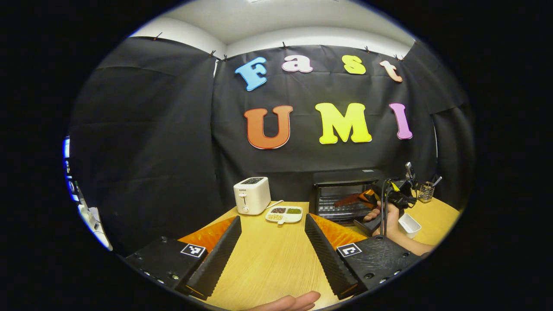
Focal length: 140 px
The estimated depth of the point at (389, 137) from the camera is 611 mm.
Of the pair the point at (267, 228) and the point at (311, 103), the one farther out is the point at (311, 103).
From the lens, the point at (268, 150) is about 771 mm away.
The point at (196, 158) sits 655 mm from the camera.
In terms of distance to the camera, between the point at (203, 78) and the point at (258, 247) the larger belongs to the point at (203, 78).
